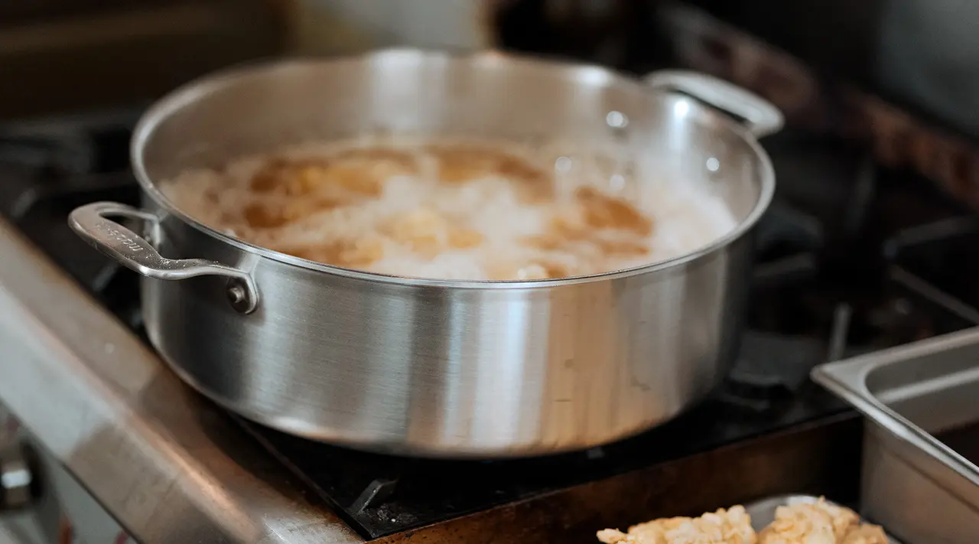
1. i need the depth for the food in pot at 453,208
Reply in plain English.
Depth: 1017 mm.
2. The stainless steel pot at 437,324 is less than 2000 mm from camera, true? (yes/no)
Yes
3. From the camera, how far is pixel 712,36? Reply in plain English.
Looks like 1282 mm.
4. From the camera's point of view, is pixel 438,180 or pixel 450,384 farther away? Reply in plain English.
Pixel 438,180 is more distant.
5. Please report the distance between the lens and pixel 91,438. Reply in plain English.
I'd estimate 921 mm.
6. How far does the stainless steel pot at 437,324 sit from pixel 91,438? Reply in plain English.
Approximately 224 mm.
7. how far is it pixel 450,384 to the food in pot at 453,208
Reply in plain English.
They're about 217 mm apart.
